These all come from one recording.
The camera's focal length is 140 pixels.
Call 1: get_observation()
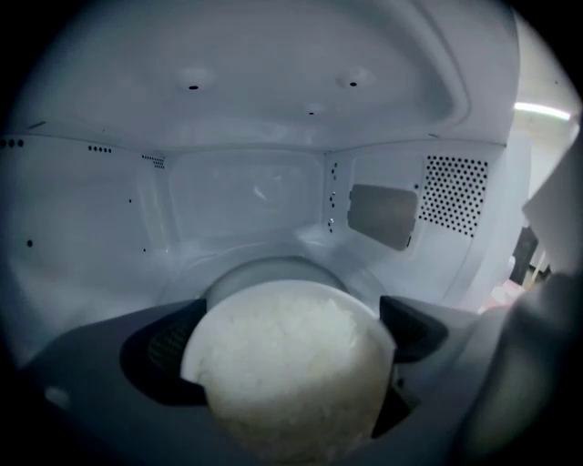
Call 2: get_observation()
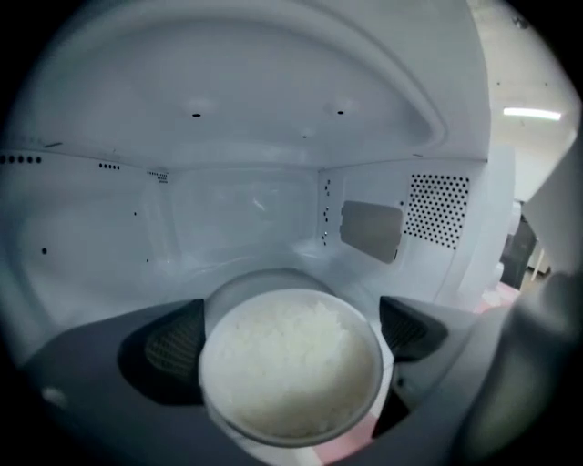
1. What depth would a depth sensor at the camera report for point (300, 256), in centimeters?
27.3
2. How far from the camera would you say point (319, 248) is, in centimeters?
28.4
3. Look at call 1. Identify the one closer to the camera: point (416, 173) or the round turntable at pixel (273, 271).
point (416, 173)
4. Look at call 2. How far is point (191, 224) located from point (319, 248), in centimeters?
24.5
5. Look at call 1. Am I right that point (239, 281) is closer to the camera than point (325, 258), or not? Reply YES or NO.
YES.
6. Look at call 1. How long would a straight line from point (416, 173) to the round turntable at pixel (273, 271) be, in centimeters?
21.2
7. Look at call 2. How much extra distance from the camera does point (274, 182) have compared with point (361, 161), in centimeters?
7.3
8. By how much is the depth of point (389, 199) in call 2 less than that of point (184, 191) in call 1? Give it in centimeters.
3.1
